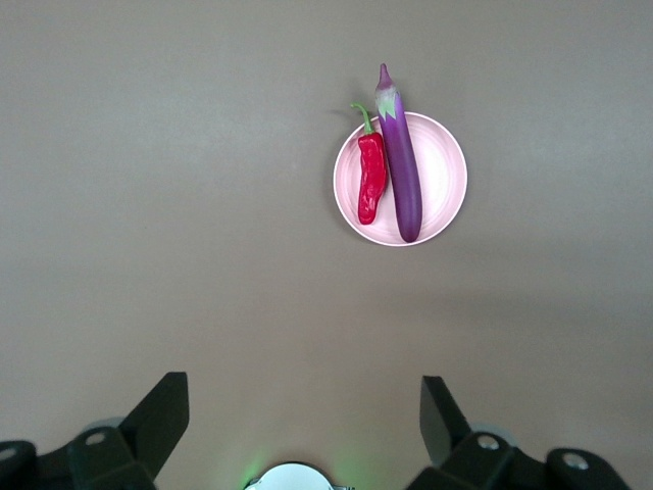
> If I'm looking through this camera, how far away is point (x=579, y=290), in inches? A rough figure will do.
Approx. 25 inches.
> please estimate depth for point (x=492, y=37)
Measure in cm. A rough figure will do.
Approx. 57 centimeters.
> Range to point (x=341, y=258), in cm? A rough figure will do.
Approx. 64 centimeters.
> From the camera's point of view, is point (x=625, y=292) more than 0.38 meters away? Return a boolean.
True
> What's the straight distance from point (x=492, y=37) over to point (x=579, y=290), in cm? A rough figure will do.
Approx. 41 centimeters.
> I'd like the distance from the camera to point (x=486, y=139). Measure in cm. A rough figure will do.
Approx. 60 centimeters.
